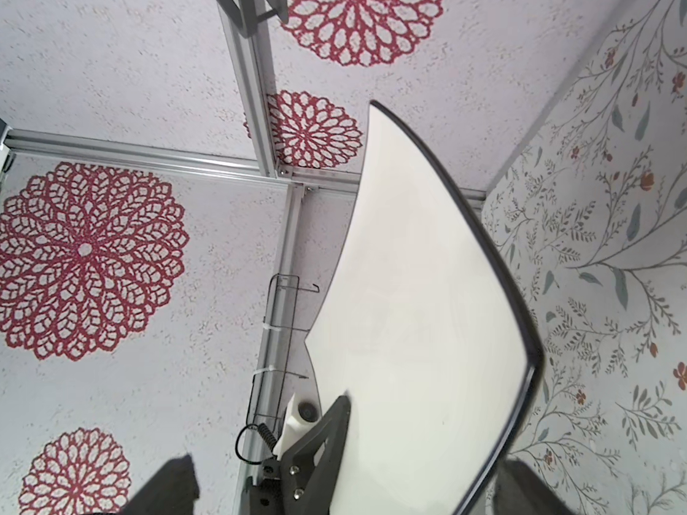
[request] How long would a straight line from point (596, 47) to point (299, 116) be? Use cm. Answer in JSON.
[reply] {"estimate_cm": 42.1}
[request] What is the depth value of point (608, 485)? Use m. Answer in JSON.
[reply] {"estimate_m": 0.357}
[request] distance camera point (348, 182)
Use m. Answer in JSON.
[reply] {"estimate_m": 0.815}
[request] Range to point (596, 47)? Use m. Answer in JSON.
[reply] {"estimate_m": 0.448}
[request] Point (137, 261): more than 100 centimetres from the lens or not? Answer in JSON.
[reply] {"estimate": false}
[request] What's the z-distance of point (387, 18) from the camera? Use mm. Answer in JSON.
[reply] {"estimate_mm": 497}
